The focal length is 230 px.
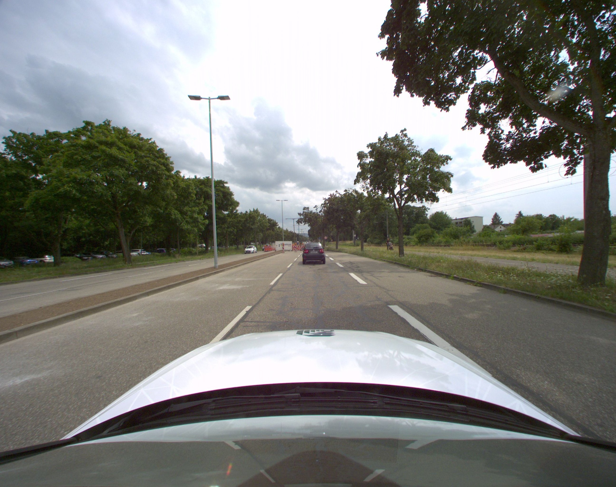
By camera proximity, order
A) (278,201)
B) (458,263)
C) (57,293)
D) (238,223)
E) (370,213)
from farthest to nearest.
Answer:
(278,201) → (238,223) → (370,213) → (458,263) → (57,293)

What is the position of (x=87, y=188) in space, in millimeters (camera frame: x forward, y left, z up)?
(18535, 18079, 4255)

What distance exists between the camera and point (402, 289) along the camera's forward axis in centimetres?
737

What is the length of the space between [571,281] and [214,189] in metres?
15.3

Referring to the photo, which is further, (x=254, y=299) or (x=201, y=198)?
(x=201, y=198)

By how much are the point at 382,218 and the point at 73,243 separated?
232ft

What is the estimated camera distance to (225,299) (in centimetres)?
649

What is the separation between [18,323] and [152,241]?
5996cm

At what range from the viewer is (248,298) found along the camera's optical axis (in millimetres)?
6530

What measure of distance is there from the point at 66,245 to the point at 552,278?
60.3 meters

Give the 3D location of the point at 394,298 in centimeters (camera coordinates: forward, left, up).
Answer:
(626, -224, -151)

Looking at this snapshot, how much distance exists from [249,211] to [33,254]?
3842 centimetres

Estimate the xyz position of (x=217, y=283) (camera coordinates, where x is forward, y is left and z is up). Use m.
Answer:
(9.06, 3.72, -1.61)

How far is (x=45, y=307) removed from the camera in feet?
18.0

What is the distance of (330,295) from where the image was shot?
6.61m

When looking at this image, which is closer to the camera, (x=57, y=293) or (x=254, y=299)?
(x=254, y=299)

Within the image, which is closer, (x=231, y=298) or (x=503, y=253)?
(x=231, y=298)

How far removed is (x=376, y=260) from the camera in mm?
19007

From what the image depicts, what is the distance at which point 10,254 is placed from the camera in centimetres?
3379

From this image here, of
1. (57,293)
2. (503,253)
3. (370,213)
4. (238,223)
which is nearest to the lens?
(57,293)

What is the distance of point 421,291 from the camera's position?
23.3 feet

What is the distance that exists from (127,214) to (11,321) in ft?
77.7

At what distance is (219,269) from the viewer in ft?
42.1
